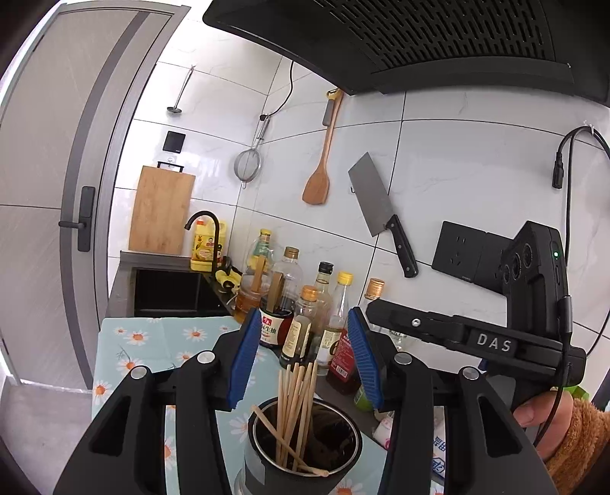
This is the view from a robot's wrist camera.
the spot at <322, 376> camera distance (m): 0.492
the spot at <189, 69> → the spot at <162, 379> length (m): 1.188
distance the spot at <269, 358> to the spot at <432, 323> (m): 0.471
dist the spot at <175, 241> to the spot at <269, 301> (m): 0.644
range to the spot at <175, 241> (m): 0.924
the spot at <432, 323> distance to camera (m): 0.125
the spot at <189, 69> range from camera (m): 0.712
